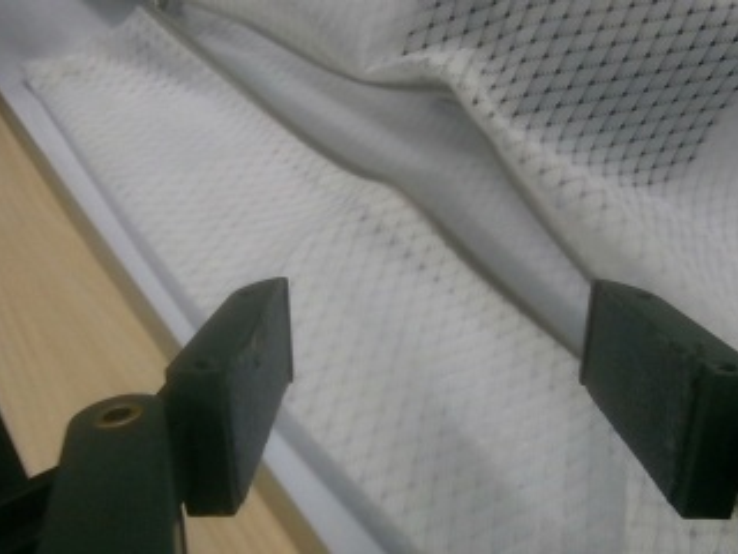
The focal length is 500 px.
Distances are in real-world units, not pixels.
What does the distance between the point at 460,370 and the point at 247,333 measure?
0.311 feet

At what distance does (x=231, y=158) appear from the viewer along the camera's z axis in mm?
230

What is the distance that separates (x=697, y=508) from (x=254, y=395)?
0.07 metres

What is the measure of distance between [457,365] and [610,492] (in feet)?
0.18

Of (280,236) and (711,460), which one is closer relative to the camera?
(711,460)

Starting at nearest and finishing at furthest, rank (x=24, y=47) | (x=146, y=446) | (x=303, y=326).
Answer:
1. (x=146, y=446)
2. (x=303, y=326)
3. (x=24, y=47)

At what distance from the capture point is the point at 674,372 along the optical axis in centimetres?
7.2

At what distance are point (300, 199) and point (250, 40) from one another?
12.2 cm

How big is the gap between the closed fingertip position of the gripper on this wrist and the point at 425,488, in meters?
0.06

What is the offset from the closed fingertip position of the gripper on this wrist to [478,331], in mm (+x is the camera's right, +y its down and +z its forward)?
(23, 12, 55)

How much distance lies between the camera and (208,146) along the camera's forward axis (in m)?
0.24

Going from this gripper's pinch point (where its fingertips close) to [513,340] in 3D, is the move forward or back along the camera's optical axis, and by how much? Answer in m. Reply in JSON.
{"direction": "forward", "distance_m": 0.053}

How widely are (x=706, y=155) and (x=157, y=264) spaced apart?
230 millimetres

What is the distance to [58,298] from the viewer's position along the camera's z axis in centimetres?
21.0

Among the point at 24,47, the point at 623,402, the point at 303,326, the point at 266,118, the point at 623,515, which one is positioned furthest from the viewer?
the point at 24,47

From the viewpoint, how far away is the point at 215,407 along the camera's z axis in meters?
0.07

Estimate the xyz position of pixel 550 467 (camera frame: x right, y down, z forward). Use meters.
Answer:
(0.052, 0.055, 0.141)

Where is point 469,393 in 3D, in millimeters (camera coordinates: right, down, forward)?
(31, 36, 154)

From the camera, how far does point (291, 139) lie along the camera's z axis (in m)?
0.24

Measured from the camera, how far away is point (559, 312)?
0.17 meters

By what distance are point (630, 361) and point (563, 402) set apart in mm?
76

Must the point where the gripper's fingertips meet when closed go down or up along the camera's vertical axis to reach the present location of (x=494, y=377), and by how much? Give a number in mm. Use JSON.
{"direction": "down", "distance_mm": 25}

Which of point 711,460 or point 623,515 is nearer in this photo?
point 711,460

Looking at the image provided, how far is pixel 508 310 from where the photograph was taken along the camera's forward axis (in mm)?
172

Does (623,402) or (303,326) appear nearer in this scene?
(623,402)

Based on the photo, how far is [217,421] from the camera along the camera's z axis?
6.9cm

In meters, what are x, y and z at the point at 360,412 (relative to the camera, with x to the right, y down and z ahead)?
(-0.002, 0.041, 0.152)
